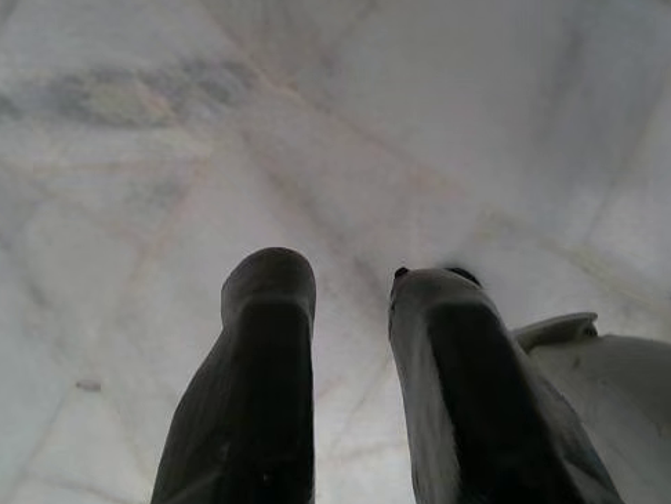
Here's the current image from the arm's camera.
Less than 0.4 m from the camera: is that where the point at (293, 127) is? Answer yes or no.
no
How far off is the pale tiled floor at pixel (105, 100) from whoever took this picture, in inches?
25.3 in
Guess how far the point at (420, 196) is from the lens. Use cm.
62.0 cm
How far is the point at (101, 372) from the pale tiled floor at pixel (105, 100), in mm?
325 mm
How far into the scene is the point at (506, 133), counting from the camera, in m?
0.611 m
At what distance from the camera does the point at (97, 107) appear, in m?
0.645 m
